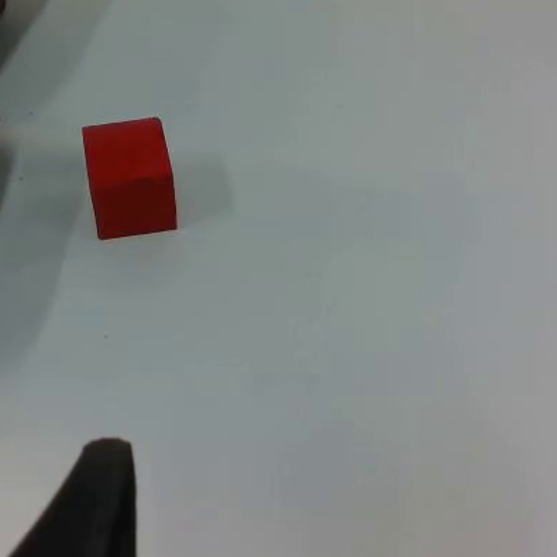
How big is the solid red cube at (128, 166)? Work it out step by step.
Physical span ≈ 6.5 cm
Endpoints: (122, 123), (138, 233)
Span in the image = √((138 − 122)² + (233 − 123)²) = 111 px
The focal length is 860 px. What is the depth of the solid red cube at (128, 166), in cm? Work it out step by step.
Depth = focal length × physical span / span in the image = 860 × 6.5 / 111 = 50.4 cm
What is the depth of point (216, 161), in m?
0.56
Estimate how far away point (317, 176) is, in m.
0.54
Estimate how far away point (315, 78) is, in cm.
60.3
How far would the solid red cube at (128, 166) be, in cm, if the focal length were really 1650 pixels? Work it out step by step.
Depth = focal length × physical span / span in the image = 1650 × 6.5 / 111 = 96.6 cm
